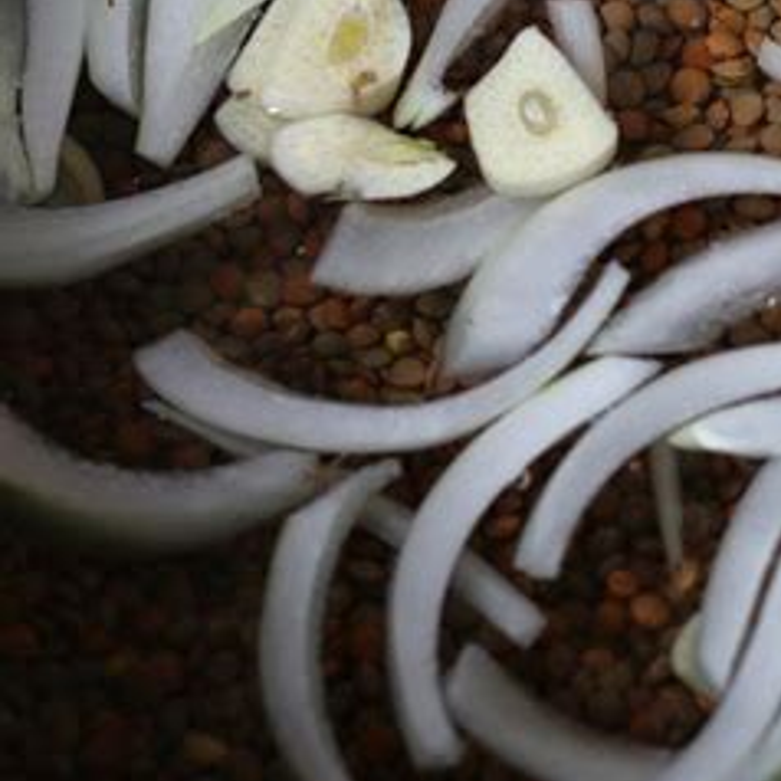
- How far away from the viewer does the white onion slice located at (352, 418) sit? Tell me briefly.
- Measured from the camera, the white onion slice located at (352, 418) is 50.4cm away.
